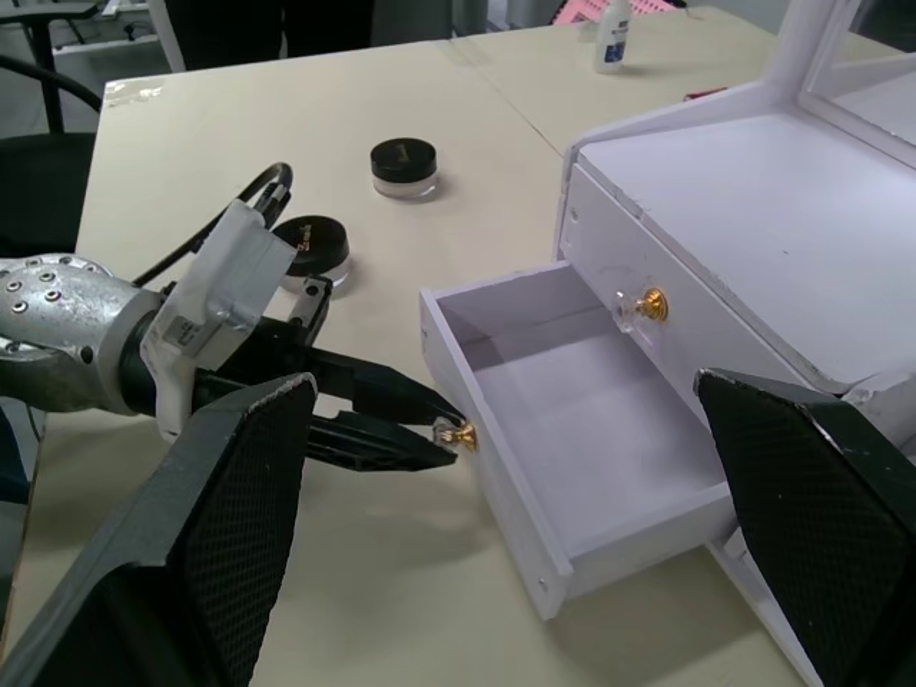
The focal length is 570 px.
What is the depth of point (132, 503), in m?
0.061
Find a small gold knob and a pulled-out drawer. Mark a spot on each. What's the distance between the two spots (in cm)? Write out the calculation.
Small gold knob: pixel (450, 435), depth ≈ 25.4 cm
Pulled-out drawer: pixel (603, 480), depth ≈ 27.8 cm
Gap across the image ≈ 7.9 cm
Depth gap = 27.8 - 25.4 = 2.4 cm
Total distance = sqrt(gap across the image^2 + depth gap^2) = sqrt(7.9^2 + 2.4^2) = 8.3 cm
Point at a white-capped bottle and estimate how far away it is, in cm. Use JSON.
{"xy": [611, 39], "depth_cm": 63.0}
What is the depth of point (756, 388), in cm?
8.6
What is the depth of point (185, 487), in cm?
6.2
